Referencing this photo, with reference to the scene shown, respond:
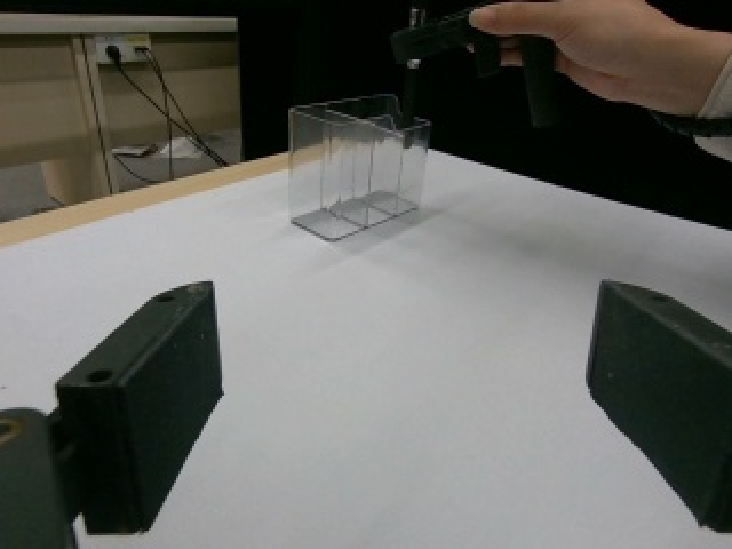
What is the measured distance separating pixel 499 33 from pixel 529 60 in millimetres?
50

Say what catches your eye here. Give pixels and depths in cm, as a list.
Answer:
- brush handle [410, 90]: 44.2 cm
- organizer [360, 163]: 42.0 cm

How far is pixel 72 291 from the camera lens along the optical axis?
0.340 m

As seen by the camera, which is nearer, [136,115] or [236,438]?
[236,438]

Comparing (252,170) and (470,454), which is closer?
(470,454)

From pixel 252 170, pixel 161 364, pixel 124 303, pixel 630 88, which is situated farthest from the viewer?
pixel 252 170

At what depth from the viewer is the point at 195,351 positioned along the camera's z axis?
0.087 m

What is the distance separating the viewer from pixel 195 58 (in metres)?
1.692

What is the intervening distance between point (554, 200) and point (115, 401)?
0.584 meters

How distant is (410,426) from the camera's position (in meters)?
0.261

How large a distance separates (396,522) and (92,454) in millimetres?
176

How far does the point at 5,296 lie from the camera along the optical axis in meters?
0.328

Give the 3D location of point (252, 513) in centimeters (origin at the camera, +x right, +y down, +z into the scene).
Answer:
(-4.8, 10.2, 21.1)

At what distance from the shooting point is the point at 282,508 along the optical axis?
8.42 inches

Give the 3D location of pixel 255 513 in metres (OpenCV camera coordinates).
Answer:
(-0.047, 0.102, 0.211)

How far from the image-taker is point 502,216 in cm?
52.3

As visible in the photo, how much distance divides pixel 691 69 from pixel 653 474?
275 millimetres

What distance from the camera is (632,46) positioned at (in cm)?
34.6
